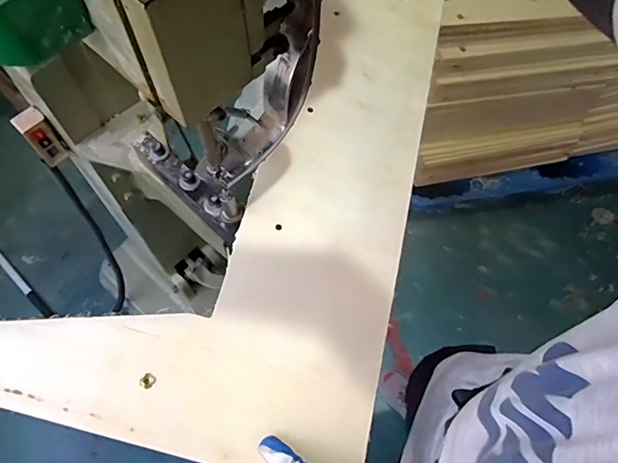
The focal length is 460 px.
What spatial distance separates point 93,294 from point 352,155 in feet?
3.940

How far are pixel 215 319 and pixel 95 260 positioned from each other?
3.895 feet

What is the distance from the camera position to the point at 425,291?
1.549 meters

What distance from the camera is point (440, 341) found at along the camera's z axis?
145.6 cm

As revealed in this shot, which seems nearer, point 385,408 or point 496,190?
point 385,408

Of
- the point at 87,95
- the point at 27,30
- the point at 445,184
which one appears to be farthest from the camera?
the point at 445,184

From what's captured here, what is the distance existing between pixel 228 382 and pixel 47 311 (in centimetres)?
124.0

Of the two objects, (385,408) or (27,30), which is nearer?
(27,30)

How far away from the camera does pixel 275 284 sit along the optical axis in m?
0.587

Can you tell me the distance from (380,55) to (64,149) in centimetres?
62.9

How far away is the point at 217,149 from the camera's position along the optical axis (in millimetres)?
496

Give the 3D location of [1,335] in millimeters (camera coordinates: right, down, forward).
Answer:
(-369, 124, 531)

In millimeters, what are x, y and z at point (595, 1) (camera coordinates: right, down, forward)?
(131, -105, 213)

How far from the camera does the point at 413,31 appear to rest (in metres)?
0.747

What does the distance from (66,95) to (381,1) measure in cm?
54.4

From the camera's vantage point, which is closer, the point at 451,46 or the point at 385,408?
the point at 451,46

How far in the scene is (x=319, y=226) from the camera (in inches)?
24.88

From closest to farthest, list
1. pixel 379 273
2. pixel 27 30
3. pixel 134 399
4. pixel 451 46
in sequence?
pixel 27 30, pixel 134 399, pixel 379 273, pixel 451 46

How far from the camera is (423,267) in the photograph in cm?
159.0

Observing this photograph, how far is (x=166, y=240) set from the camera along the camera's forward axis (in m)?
1.331

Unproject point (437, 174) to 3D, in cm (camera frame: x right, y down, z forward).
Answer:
(43.0, -19.3, 154.8)

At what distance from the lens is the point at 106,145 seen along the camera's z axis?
804 mm

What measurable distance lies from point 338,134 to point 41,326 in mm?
473
